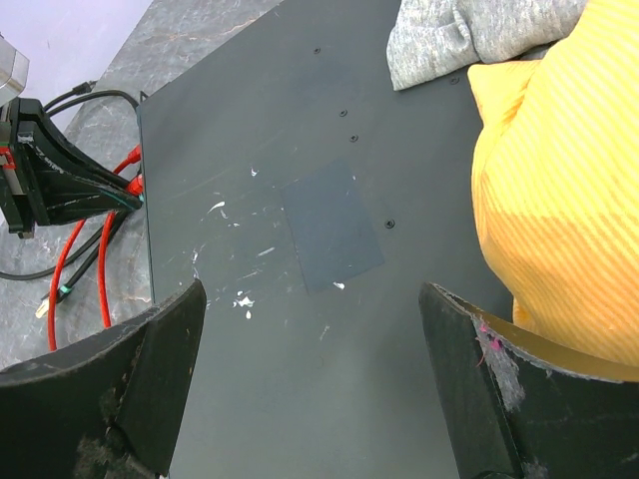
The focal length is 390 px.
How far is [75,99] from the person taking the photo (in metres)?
0.541

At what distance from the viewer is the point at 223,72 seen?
0.344m

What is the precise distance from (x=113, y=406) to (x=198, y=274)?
20.4 cm

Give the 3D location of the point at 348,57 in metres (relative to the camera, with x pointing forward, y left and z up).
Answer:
(0.283, -0.023, 0.133)

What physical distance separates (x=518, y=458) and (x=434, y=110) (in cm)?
20.3

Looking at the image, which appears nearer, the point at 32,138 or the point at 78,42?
the point at 32,138

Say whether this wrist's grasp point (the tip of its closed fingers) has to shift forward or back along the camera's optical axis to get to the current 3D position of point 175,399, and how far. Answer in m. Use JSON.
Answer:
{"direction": "back", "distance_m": 0.031}

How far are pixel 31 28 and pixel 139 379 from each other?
2.074ft

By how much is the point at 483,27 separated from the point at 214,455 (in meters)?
0.291

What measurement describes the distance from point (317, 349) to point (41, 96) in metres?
0.589

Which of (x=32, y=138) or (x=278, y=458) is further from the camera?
(x=32, y=138)

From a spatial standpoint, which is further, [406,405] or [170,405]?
[406,405]

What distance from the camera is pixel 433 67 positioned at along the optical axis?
23.4cm

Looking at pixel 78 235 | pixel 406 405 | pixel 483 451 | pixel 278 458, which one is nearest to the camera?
pixel 483 451

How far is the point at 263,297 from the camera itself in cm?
25.0

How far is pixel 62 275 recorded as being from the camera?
1.406 ft

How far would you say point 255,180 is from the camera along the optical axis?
0.938 feet

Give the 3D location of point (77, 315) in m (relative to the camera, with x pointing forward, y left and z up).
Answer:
(0.396, 0.246, -0.077)

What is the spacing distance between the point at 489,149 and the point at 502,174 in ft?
0.112

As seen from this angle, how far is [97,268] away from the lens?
0.405 m

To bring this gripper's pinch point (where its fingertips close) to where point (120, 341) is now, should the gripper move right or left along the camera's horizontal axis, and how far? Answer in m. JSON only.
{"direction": "left", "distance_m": 0.044}

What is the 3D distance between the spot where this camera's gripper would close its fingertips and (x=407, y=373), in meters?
0.082

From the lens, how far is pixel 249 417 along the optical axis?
0.228m

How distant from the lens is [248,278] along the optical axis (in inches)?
10.25

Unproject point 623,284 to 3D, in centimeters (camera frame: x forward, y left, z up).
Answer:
(9.9, -7.8, -1.1)

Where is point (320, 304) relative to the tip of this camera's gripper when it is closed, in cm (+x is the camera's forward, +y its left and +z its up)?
(8.2, -0.4, -1.7)

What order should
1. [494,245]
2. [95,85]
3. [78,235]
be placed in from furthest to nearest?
1. [95,85]
2. [78,235]
3. [494,245]
